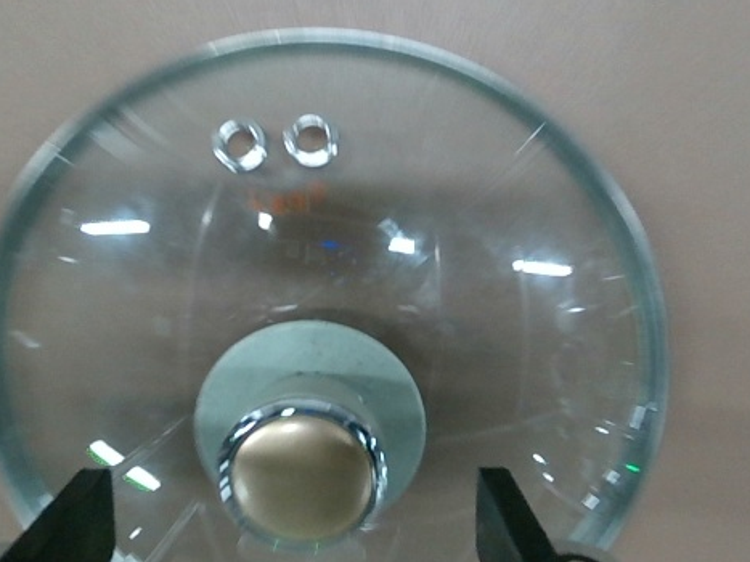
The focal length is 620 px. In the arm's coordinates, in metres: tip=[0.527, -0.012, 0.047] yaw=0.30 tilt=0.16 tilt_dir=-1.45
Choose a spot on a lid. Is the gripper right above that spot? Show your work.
Lid: pixel (318, 252)
Where the gripper would land: (296, 483)
Offset right in the image ≈ 0.004 m
Offset up in the image ≈ 0.050 m
Image right, in the arm's axes = (cos(yaw), sin(yaw)) = (cos(0.30), sin(0.30)) = (0.955, 0.296)
Image up, in the arm's axes = (-sin(yaw), cos(yaw)) = (-0.296, 0.955)
Move = offset right × image right + offset up × image up = 0.004 × (0.955, 0.296) + 0.050 × (-0.296, 0.955) = (-0.011, 0.049) m
Goal = tip + move = (0.527, -0.012) + (-0.011, 0.049) = (0.516, 0.037) m
Distance to move = √((-0.011)² + 0.049²) = 0.050 m
Lined up (within 0.02 m)? 0.050 ≥ 0.02, so no
